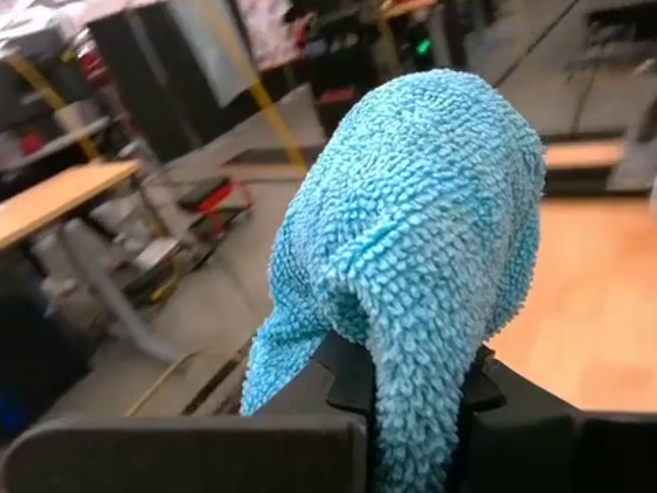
Taking depth into account, pixel (140, 384) and pixel (130, 407) are 14 centimetres apart.
The camera depth at pixel (572, 347) is 41 centimetres.
The vector from pixel (427, 162) to pixel (103, 234) has a length of 368 centimetres.
The depth of pixel (103, 234) is 335 centimetres.
The estimated depth of pixel (197, 197) from the camera is 323 centimetres.
Between pixel (427, 162) and pixel (130, 407), the greater distance from the camera belongs to pixel (130, 407).
Of pixel (140, 384) and pixel (39, 174), the camera is farther from pixel (39, 174).
Going straight from pixel (572, 347) to pixel (39, 174) covers 302 centimetres.
